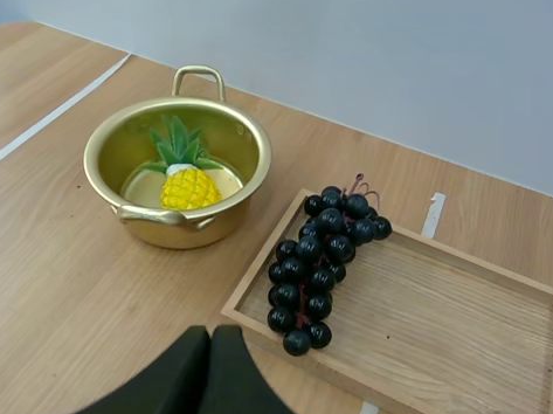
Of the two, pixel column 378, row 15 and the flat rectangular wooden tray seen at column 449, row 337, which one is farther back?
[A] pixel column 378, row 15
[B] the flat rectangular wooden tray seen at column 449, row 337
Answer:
[A] pixel column 378, row 15
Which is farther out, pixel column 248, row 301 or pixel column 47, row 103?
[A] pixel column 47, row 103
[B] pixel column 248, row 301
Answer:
[A] pixel column 47, row 103
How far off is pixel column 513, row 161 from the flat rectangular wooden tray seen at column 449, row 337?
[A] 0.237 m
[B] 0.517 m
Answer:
[A] 0.237 m
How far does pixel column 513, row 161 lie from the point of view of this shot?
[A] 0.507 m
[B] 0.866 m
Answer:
[A] 0.507 m
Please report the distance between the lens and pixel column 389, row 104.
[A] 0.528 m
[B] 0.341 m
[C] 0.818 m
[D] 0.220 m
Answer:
[A] 0.528 m
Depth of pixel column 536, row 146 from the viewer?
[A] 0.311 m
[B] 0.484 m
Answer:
[B] 0.484 m
